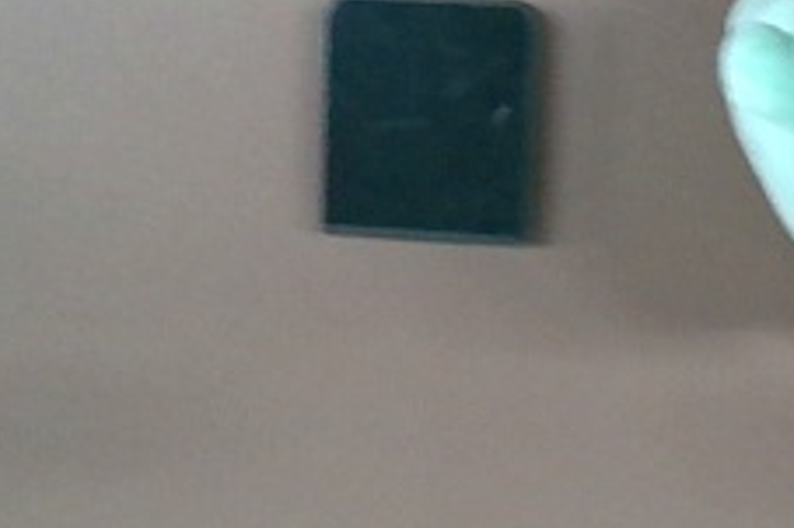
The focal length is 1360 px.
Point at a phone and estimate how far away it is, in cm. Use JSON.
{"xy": [431, 120], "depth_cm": 47.2}
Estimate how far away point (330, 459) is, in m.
0.503
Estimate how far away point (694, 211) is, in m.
0.476
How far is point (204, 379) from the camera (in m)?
0.502
